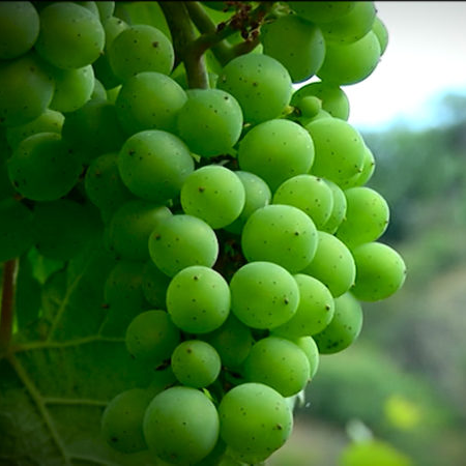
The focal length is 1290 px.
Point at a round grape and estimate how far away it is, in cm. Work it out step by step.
Location: (154, 165)
Opposite edges: (119, 153), (187, 176)
Size in the image = √((187 - 119)² + (176 - 153)²) = 72 px
Physical size ≈ 1.4 cm
Distance = focal length × physical size / size in the image = 1290 × 1.4 / 72 = 25.1 cm
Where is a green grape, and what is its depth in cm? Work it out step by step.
Location: (280, 237)
Opposite edges: (243, 229), (316, 244)
Size in the image = √((316 - 243)² + (244 - 229)²) = 75 px
Physical size ≈ 1.4 cm
Distance = focal length × physical size / size in the image = 1290 × 1.4 / 75 = 24.1 cm
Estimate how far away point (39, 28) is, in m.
0.24
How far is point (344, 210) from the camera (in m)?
0.27
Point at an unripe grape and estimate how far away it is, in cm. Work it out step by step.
Location: (257, 86)
Opposite edges: (230, 61), (283, 111)
Size in the image = √((283 - 230)² + (111 - 61)²) = 73 px
Physical size ≈ 1.4 cm
Distance = focal length × physical size / size in the image = 1290 × 1.4 / 73 = 24.7 cm
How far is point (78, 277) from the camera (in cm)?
29.9
